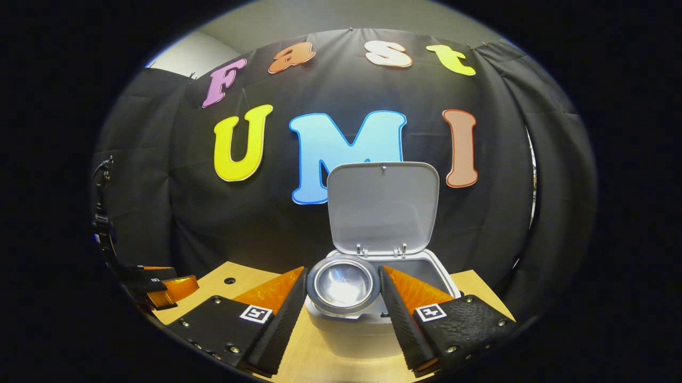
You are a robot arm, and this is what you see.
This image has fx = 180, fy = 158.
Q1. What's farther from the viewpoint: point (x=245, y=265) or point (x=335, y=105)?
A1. Point (x=245, y=265).

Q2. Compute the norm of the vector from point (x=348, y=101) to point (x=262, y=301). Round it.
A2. 53 cm.

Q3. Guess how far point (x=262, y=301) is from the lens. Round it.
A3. 7 cm.

